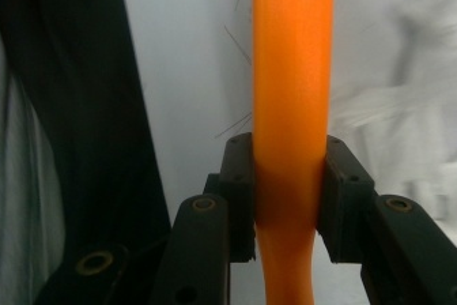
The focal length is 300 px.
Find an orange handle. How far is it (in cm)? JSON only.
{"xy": [291, 0], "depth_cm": 7.5}
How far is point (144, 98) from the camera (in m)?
0.187
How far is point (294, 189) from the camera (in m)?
0.087
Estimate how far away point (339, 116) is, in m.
0.170
